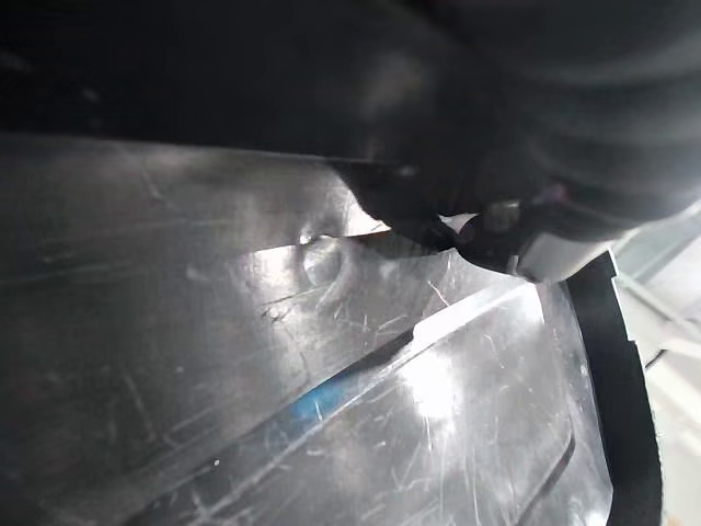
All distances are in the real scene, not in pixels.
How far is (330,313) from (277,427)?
0.035 metres

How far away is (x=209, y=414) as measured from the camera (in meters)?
0.079

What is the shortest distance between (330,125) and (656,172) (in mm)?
68

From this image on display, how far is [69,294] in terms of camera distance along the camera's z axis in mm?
65

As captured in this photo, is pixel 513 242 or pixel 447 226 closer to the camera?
pixel 513 242

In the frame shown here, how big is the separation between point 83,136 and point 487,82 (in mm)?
77

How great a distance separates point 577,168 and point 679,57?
0.030m

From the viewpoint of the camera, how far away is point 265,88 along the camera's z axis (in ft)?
0.227

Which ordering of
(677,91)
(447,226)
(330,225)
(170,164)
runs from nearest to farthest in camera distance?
(677,91), (170,164), (330,225), (447,226)

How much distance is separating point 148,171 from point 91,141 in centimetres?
1.0

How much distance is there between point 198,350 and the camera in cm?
7.9

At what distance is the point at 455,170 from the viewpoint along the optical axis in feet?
0.320

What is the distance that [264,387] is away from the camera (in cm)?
8.9

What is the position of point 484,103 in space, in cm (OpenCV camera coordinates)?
(2.5, -3.6, 7.0)

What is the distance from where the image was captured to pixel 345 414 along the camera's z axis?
10.3 cm

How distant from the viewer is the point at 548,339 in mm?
207

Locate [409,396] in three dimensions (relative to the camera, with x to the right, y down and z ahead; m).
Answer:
(0.017, 0.045, 0.123)

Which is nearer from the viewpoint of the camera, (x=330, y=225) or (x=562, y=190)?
(x=562, y=190)

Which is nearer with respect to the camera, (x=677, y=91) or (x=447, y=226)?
(x=677, y=91)

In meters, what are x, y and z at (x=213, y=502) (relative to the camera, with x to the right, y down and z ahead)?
(-0.034, 0.051, 0.074)

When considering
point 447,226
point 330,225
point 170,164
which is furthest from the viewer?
point 447,226

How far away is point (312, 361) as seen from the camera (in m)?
0.100

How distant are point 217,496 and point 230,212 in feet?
0.216
